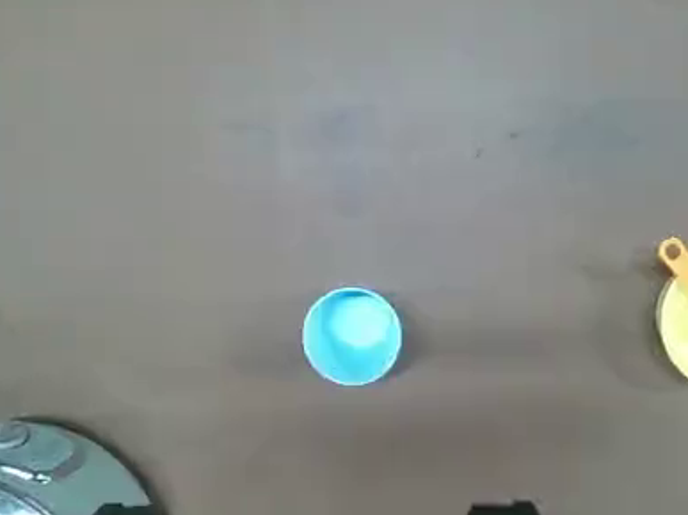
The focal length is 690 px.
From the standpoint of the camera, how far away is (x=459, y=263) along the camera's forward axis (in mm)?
597

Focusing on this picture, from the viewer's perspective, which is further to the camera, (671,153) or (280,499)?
(280,499)

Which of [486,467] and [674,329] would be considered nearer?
[674,329]

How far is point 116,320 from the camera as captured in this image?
632 mm

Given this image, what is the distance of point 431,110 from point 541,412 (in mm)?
281

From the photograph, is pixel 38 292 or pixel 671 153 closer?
pixel 671 153

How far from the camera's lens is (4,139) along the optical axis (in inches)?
24.77

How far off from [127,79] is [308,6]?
0.170m

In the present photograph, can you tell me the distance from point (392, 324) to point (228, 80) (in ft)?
0.827

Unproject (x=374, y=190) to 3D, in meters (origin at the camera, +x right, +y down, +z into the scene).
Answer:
(0.026, -0.057, 0.600)

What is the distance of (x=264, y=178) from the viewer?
60.9cm

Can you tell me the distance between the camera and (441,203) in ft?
1.952

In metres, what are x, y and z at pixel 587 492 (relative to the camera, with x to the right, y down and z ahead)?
(0.220, 0.213, 0.600)

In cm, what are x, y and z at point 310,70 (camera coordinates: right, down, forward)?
(-2.8, -15.9, 59.8)

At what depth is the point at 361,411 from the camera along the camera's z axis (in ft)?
2.018

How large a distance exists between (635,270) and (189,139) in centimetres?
40.3

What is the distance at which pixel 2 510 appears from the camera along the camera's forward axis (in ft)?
1.868

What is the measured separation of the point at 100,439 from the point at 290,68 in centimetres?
38.3

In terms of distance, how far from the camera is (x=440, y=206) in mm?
595

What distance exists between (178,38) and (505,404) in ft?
1.404

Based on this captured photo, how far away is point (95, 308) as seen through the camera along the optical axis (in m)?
0.633
